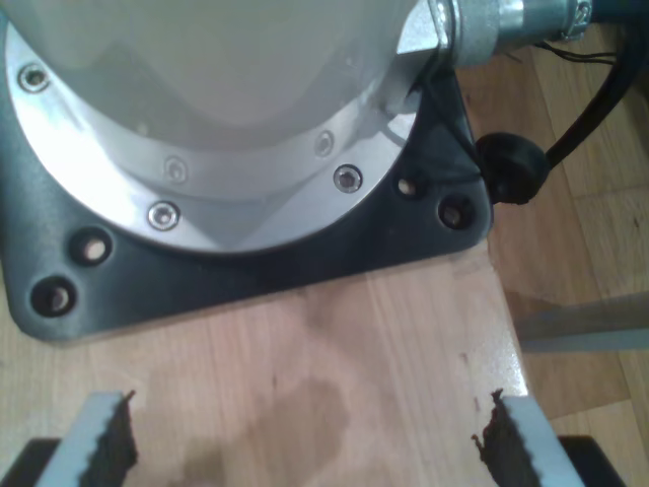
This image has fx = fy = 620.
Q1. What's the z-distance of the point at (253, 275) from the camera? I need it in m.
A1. 0.183 m

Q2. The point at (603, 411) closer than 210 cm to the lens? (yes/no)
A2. Yes

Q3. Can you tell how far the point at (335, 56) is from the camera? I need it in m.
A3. 0.116 m

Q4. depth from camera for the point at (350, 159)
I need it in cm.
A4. 18.3 cm

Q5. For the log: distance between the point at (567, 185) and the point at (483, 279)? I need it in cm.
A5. 98.9 cm

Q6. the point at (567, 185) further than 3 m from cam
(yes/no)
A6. No

